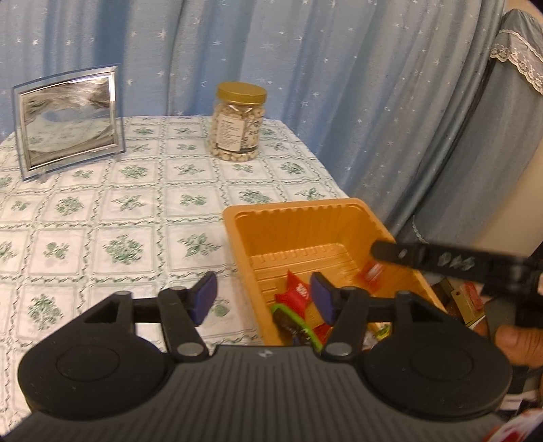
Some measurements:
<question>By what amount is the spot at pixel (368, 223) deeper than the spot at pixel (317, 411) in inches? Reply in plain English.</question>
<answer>The spot at pixel (368, 223) sits 11.8 inches further back.</answer>
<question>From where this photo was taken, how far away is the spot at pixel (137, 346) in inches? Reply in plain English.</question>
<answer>Maybe 2.2 inches.</answer>
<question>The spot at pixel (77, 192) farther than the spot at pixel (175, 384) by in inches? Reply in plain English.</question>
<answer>11.1 inches more distance.</answer>
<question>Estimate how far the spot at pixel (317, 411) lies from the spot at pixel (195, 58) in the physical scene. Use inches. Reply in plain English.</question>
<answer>My estimate is 28.3 inches.</answer>
